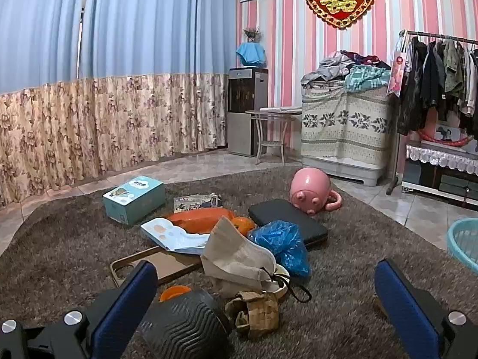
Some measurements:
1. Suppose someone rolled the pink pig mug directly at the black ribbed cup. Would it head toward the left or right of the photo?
Left
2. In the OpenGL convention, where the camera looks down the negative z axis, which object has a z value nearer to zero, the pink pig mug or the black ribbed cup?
The black ribbed cup
